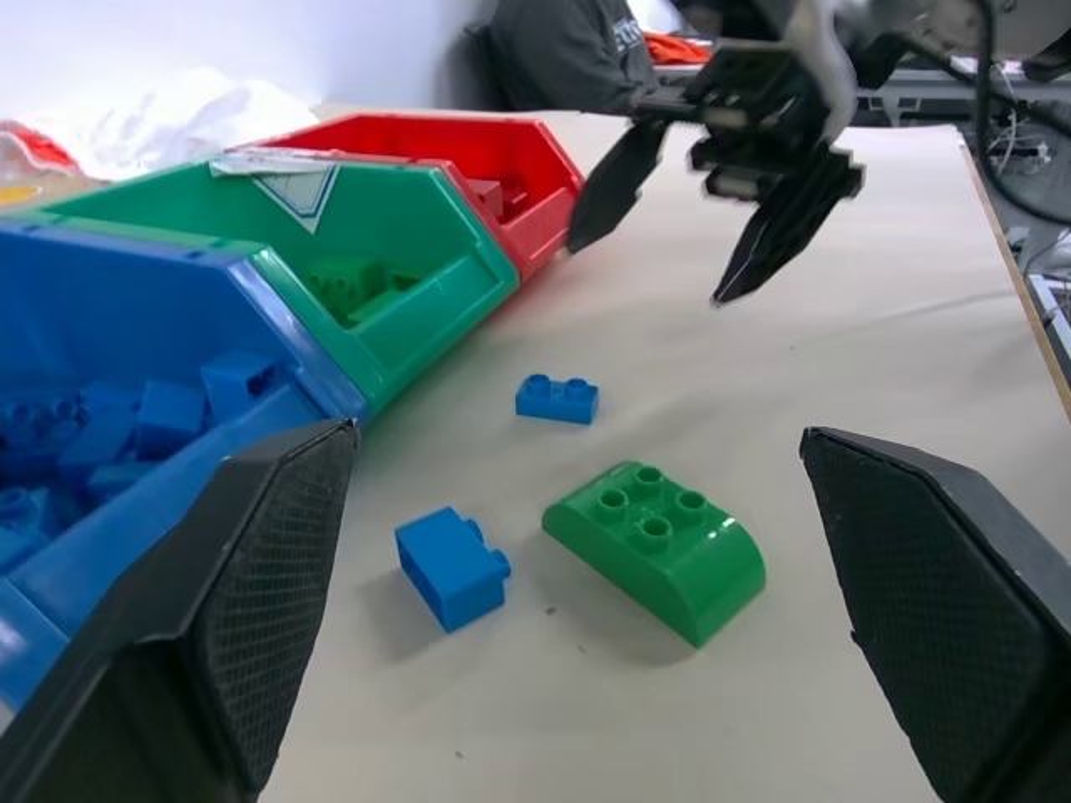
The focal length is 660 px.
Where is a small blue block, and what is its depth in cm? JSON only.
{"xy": [459, 576], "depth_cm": 17.6}
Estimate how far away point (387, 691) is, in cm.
16.3
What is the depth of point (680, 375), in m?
0.28
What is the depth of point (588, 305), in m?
0.34
